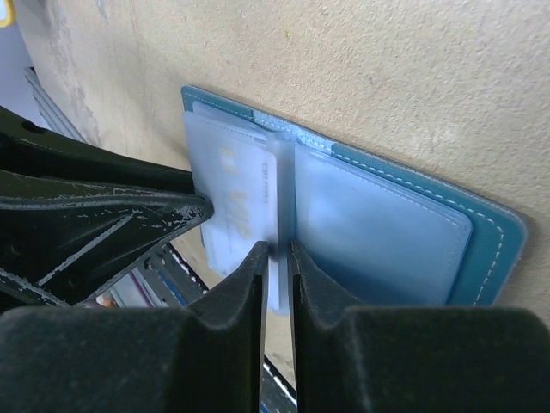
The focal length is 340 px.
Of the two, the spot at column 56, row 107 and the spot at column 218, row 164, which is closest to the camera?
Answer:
The spot at column 218, row 164
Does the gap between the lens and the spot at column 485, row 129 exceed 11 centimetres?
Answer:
No
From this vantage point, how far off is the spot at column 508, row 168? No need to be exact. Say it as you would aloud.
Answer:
Eight centimetres
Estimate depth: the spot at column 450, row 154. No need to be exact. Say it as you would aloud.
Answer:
Nine centimetres
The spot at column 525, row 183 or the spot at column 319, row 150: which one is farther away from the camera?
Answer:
The spot at column 319, row 150
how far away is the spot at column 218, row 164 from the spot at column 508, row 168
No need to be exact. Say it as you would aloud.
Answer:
Eleven centimetres
